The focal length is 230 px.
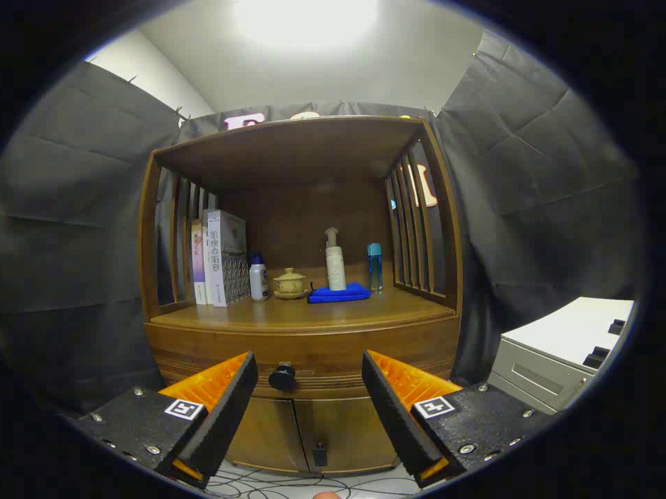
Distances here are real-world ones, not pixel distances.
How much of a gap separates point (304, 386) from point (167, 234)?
3.208ft

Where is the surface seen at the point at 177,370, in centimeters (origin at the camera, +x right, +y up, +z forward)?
(-26.8, -24.6, 27.5)

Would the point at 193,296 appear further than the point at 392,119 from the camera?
Yes

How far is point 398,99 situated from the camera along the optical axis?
4.495ft

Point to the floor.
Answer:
(302, 486)

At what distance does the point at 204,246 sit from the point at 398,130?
1.667ft

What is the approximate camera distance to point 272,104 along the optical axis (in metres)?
1.214

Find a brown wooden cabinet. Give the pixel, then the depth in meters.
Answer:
(302,333), 0.298 meters

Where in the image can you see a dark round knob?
(282, 378)

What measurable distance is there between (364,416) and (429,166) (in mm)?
502

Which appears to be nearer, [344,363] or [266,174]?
[344,363]

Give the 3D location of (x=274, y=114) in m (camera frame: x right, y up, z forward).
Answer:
(-0.355, 1.040, 1.213)

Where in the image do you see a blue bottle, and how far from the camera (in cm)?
(375, 267), 57.2 cm

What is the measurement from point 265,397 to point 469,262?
1.139 m

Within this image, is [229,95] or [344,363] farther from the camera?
[229,95]

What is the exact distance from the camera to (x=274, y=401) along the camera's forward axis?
278mm

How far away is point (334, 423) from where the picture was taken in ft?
0.907

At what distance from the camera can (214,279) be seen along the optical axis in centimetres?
44.5

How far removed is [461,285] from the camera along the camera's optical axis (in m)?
0.299

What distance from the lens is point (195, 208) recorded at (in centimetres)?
49.9

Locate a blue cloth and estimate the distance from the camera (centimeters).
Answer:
(340, 294), 49.3 centimeters

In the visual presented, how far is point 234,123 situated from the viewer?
1158 millimetres

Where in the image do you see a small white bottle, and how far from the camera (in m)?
(257, 277), 0.517 m
